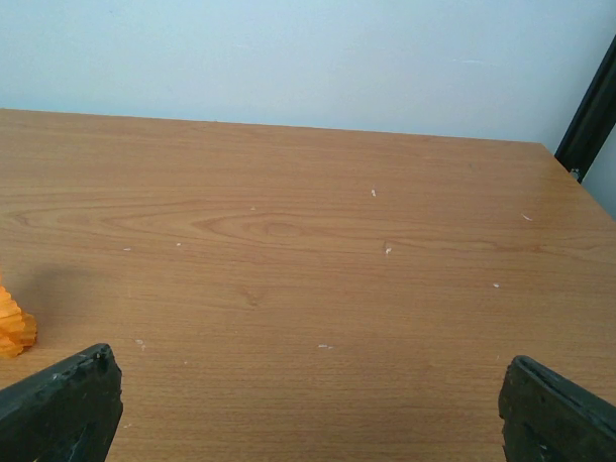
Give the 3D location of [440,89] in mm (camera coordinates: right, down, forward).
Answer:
(144, -154, 428)

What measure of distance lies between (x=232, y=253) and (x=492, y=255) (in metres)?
0.19

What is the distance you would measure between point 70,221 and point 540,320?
338 mm

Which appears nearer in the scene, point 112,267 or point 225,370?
point 225,370

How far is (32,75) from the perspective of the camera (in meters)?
0.44

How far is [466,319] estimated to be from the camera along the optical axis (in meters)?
0.25

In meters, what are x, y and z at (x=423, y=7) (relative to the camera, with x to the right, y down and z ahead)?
(0.113, -0.218, 0.382)

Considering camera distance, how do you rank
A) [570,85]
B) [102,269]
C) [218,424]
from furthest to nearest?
[570,85], [102,269], [218,424]

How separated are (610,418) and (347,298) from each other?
0.637 feet

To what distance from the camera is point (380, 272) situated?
0.28 meters

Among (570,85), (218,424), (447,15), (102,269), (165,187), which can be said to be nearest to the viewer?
(218,424)

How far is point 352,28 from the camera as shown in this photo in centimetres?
39.6

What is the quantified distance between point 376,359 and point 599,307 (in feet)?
0.54

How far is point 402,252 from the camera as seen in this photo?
0.29m

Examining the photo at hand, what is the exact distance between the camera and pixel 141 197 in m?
0.33

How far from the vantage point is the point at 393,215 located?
329 mm

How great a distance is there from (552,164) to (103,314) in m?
0.44

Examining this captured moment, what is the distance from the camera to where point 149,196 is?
32.8cm

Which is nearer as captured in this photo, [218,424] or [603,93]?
[218,424]

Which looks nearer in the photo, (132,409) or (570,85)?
(132,409)

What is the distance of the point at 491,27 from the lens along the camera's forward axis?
0.39 meters

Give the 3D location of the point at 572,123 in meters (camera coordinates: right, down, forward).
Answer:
(0.300, -0.122, 0.446)
